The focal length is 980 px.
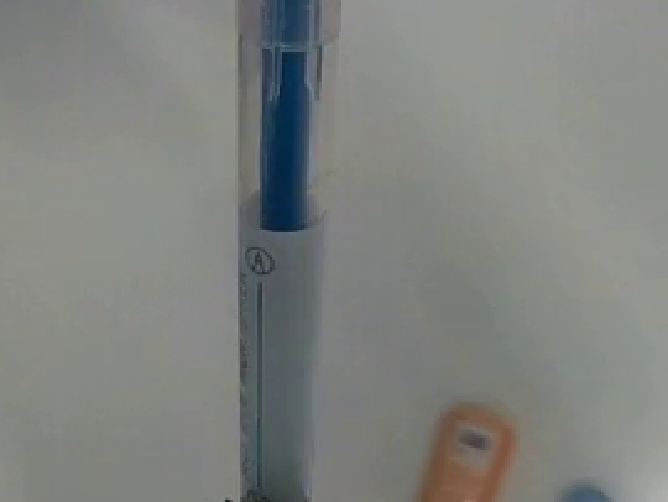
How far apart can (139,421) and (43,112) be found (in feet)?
0.499

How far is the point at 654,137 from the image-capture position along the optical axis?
1.251 ft

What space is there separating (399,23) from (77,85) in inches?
5.89

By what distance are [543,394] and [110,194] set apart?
8.21 inches

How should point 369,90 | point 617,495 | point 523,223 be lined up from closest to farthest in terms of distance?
point 617,495, point 523,223, point 369,90

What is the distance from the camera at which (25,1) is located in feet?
1.549

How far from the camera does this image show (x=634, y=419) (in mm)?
361

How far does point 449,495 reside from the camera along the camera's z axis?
363 millimetres

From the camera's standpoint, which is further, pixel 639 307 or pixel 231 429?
pixel 231 429

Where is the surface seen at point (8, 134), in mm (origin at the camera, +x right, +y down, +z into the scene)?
(-152, -53, 461)

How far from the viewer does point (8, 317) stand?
0.443 m

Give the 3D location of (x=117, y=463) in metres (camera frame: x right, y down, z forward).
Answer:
(-0.095, 0.093, 0.414)

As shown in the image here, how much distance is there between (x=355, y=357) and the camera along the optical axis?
39.5 cm

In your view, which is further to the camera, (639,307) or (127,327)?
(127,327)

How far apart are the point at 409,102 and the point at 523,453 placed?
14.9 centimetres

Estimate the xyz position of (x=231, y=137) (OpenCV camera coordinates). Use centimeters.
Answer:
(-4.4, -4.8, 42.9)

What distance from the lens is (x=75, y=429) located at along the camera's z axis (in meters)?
0.423

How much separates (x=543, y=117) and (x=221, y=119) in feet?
0.444

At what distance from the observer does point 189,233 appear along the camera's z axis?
16.76 inches

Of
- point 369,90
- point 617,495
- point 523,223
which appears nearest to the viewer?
point 617,495

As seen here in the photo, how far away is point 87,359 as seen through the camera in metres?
0.428

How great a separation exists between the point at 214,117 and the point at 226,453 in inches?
5.73

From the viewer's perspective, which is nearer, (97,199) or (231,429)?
(231,429)
